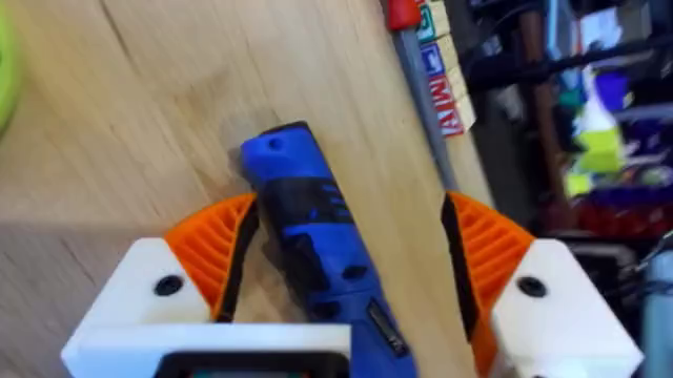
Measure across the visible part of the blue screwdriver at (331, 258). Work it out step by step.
Actual size ≈ 4.8 cm
Endpoints: (285, 279), (363, 244)
Size in the image = √((363 − 285)² + (279 − 244)²) = 85 px
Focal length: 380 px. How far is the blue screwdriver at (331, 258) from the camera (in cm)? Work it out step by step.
Distance = focal length × actual size / size in the image = 380 × 4.8 / 85 = 21.5 cm
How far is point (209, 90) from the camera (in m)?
0.198
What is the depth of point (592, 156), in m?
1.202
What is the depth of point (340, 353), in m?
0.110
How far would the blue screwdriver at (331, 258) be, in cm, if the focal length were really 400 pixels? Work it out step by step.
Distance = focal length × actual size / size in the image = 400 × 4.8 / 85 = 22.6 cm
